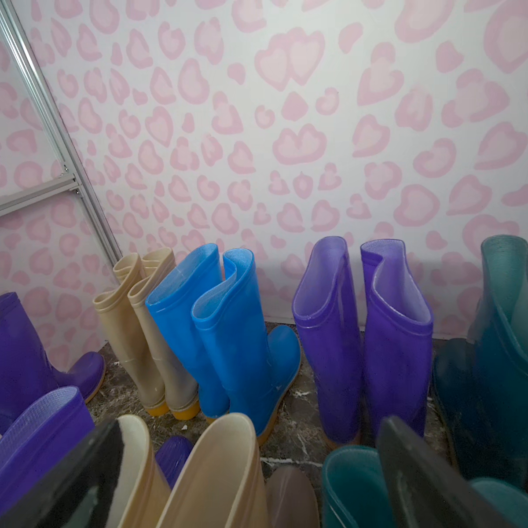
Could you say whether the purple rain boot at <325, 299> or the beige boot at <158, 261> is closer to the end effector tips?
=> The purple rain boot
how much do we shift the wrist sideways to center the fingers on the glossy translucent purple rubber boot at <46, 431>
(Unit: millimetres) Roughly is fine.
=> Left by 184 mm
The glossy translucent purple rubber boot at <46, 431>: how far in front of the fingers, along the direction the hand points, in millimetres? Roughly is fine.
=> 113 mm
